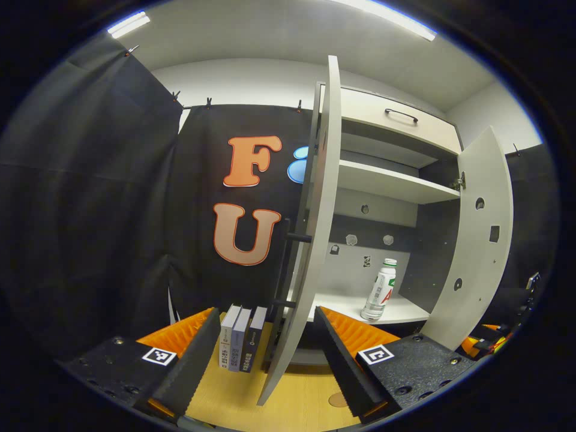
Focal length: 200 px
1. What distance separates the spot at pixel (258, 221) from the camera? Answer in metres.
0.879 m
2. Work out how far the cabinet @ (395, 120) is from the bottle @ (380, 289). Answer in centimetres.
56.2 cm
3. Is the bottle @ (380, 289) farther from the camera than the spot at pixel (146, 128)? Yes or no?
no
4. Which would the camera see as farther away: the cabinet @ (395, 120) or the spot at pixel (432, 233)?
the spot at pixel (432, 233)
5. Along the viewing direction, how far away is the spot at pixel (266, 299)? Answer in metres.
0.853 m
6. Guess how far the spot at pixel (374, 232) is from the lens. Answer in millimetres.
715 mm
